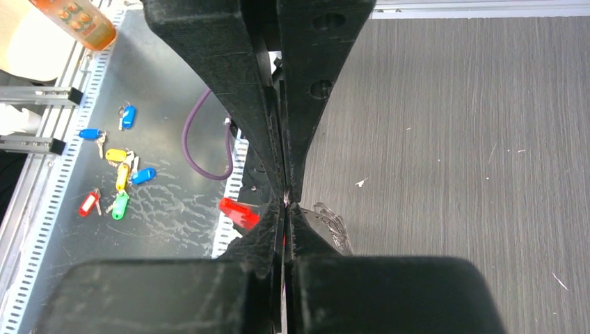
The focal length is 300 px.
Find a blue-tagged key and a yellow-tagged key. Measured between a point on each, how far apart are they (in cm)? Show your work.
Blue-tagged key: at (144, 175), depth ≈ 55.7 cm
Yellow-tagged key: at (124, 168), depth ≈ 56.9 cm
Difference in the image plane ≈ 4.6 cm
Depth difference = 56.9 - 55.7 = 1.2 cm
Distance = sqrt(difference in the image plane^2 + depth difference^2) = sqrt(4.6^2 + 1.2^2) = 4.8 cm
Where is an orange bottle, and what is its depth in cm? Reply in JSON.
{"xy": [83, 27], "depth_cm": 60.2}
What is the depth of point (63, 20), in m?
0.572
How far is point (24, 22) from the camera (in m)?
1.281
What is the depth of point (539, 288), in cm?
40.2
